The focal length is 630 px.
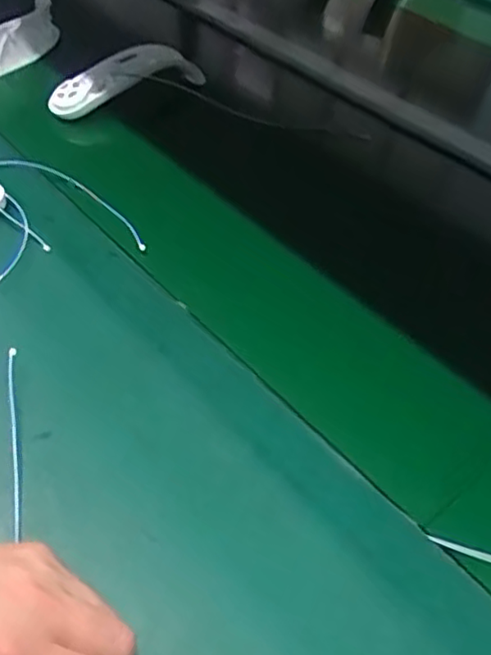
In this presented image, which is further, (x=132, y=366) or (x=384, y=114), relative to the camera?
(x=384, y=114)

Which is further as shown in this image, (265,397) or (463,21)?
(463,21)

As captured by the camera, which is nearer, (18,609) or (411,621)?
(18,609)

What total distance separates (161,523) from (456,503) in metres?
0.246

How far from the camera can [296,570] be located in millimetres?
377

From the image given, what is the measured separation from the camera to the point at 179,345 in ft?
1.591

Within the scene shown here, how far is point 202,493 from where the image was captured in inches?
16.12

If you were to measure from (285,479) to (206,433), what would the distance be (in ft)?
0.214

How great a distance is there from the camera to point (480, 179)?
73.0 centimetres

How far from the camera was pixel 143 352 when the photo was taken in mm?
483

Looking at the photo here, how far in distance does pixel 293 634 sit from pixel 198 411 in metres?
0.161

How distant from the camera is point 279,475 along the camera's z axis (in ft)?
1.357

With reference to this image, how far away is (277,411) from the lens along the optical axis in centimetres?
44.6

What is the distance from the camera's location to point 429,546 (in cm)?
38.4

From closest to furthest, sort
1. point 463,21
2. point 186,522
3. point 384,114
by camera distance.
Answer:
point 186,522, point 384,114, point 463,21

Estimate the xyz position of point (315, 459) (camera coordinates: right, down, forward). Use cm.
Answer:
(4.6, 8.8, 41.7)

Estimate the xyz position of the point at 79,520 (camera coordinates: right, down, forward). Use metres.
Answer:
(-0.105, 0.122, 0.392)

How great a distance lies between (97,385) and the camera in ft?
1.502

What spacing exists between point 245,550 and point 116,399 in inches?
5.64

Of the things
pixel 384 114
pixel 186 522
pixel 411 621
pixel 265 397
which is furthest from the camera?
pixel 384 114

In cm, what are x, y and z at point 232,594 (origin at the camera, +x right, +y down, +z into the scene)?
(-0.8, 15.8, 36.7)

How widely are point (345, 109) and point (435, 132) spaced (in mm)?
152

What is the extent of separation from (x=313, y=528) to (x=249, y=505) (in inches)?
1.69
